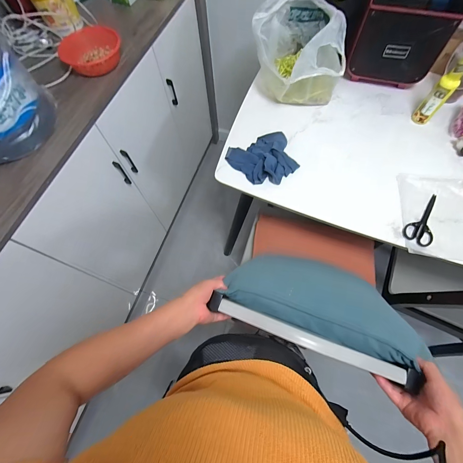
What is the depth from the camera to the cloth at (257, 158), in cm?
76.8
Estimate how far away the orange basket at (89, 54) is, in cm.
79.6
